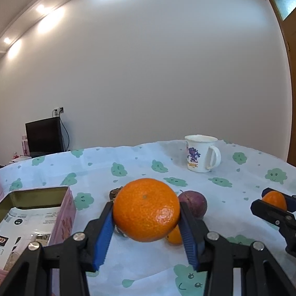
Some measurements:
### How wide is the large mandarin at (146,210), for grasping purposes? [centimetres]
4.5 cm

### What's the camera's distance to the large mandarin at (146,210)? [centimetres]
9.5 cm

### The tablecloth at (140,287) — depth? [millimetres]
133 mm

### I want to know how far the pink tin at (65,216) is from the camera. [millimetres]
205 mm

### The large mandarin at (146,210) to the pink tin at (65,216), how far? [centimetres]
17.0 cm

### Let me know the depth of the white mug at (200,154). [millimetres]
421 mm

